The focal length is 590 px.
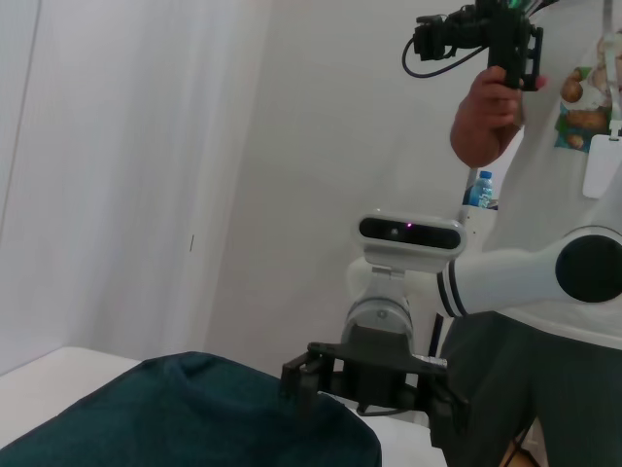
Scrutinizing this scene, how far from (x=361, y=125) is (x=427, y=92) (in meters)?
0.213

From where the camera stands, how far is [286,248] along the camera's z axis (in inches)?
68.38

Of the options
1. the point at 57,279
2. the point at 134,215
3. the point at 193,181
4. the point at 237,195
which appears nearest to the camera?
the point at 57,279

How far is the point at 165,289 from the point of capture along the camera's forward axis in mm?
1253

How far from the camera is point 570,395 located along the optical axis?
0.963 meters

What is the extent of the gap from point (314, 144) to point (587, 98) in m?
0.897

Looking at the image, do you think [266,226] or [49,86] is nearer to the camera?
[49,86]

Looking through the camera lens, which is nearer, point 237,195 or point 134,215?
point 134,215

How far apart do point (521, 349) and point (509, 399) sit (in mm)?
99

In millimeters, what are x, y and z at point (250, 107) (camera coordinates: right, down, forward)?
(-149, -353, 1626)

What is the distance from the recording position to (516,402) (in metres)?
1.066

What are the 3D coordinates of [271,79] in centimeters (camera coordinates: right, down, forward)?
(-9.3, -44.6, 168.5)

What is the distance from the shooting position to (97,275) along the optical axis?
0.922 m

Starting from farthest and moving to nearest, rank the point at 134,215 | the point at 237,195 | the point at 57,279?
the point at 237,195 > the point at 134,215 > the point at 57,279

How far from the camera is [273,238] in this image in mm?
1730

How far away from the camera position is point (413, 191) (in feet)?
5.782

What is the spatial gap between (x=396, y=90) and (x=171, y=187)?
83.4cm

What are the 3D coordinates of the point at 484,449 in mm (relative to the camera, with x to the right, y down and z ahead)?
(330, 391, 1098)

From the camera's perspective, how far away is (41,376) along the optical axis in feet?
2.548

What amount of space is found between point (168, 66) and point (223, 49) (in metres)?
0.300

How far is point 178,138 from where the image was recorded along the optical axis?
44.55 inches

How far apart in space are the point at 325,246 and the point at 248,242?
0.744 ft

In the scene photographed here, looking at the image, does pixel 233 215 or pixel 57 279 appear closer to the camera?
pixel 57 279
